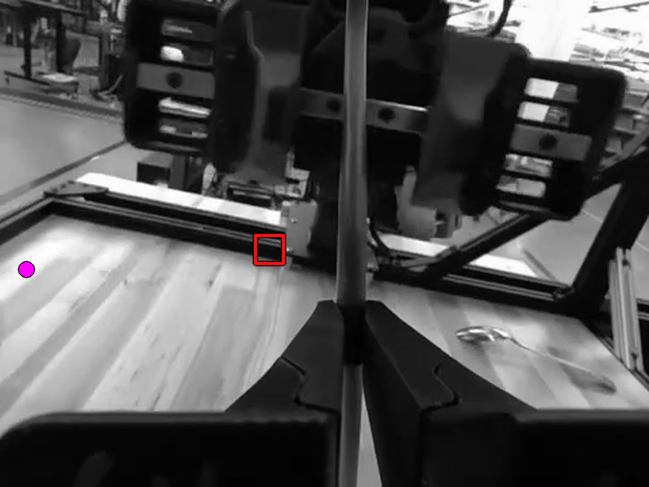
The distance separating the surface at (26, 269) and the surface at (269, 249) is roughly 26.8 cm.
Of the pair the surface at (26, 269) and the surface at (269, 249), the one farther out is the surface at (269, 249).
